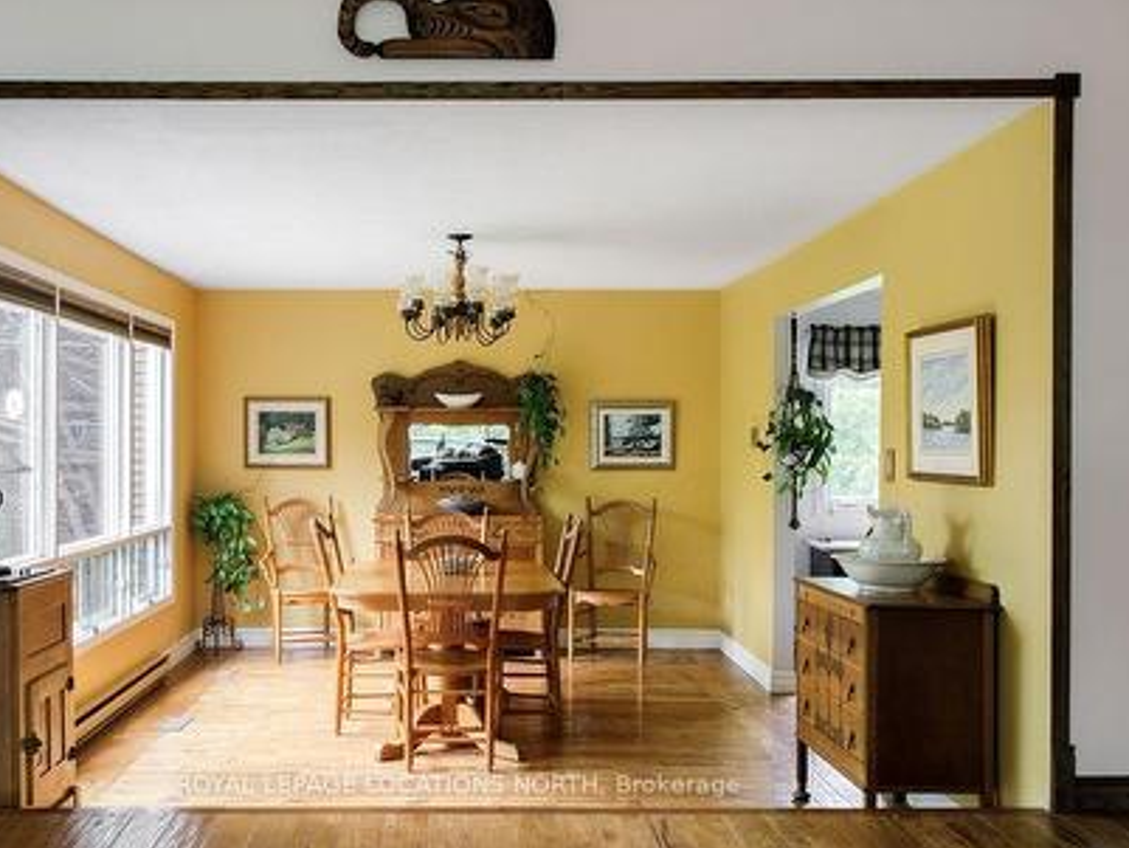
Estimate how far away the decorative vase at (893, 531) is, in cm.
351.4
